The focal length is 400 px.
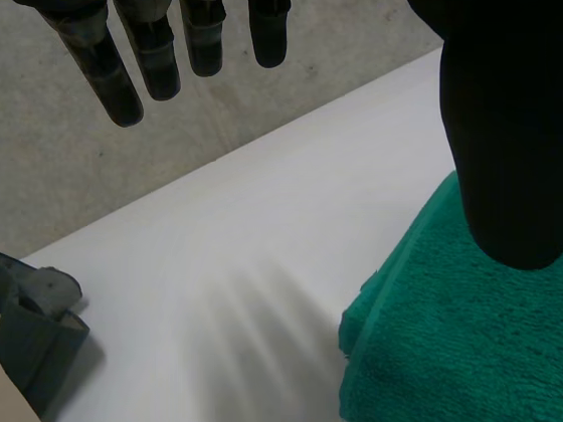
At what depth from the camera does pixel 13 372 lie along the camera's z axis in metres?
0.247

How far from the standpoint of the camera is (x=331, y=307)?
274 mm

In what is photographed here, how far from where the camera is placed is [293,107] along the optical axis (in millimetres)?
784

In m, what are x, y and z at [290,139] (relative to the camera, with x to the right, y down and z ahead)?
(0.015, -0.122, 0.673)

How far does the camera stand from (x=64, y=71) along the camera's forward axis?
2.034ft

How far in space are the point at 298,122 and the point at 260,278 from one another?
1.596 feet

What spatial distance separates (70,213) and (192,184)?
224 millimetres

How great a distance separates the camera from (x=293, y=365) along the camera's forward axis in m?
0.243

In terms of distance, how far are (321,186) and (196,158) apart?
1.181 ft

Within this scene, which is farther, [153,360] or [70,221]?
[70,221]

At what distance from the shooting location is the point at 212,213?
50.6 cm

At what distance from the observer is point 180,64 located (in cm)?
68.2

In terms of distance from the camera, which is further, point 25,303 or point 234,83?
point 234,83

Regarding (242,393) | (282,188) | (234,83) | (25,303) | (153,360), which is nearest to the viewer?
(242,393)

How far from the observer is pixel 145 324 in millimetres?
341

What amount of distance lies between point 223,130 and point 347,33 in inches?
12.38

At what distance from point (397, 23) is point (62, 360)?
2.745 ft

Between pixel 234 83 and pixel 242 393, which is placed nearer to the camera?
pixel 242 393

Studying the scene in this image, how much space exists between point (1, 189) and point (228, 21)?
0.471 meters

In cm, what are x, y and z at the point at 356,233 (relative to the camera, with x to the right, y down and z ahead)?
(6.5, 2.0, 34.1)

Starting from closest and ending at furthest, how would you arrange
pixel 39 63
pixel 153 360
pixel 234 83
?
pixel 153 360, pixel 39 63, pixel 234 83

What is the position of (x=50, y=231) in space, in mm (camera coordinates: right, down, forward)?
(-399, 36, 678)

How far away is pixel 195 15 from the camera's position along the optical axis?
0.148 metres
